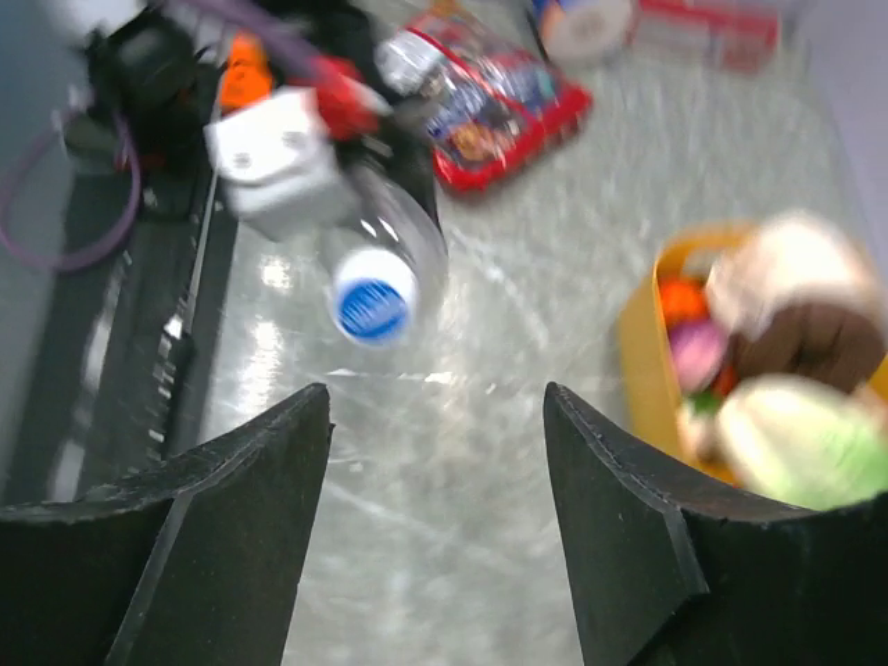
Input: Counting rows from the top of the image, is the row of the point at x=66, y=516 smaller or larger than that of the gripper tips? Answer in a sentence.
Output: The row number is larger for the point at x=66, y=516.
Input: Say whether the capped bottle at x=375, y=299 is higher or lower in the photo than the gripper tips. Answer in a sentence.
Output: The capped bottle at x=375, y=299 is higher in the photo.
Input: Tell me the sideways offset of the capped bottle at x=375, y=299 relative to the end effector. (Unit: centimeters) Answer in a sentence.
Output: Lining my fingers up with the capped bottle at x=375, y=299 takes a sideways move of 2.2cm left.
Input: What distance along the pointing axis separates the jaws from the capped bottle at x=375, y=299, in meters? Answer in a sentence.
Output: Counting only the direction the gripper points, the capped bottle at x=375, y=299 is ahead of the jaw tips by 0.047m.
